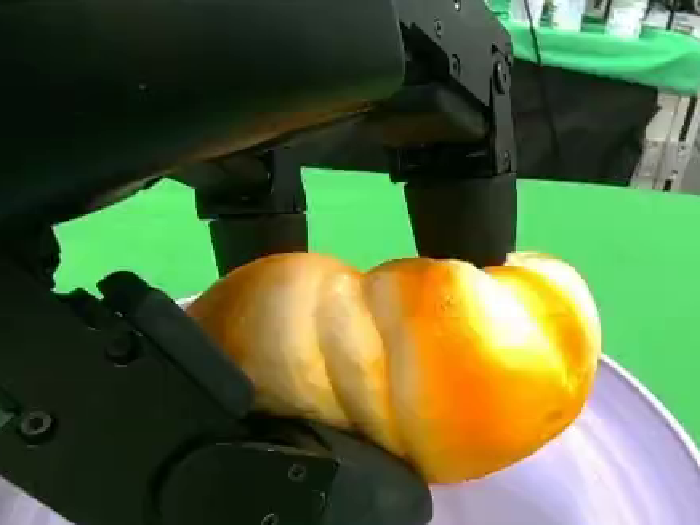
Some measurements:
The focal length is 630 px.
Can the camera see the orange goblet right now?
no
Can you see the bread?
yes
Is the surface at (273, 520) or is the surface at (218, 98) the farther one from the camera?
The surface at (273, 520), by depth.
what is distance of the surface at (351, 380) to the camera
About 4.2 inches from the camera.
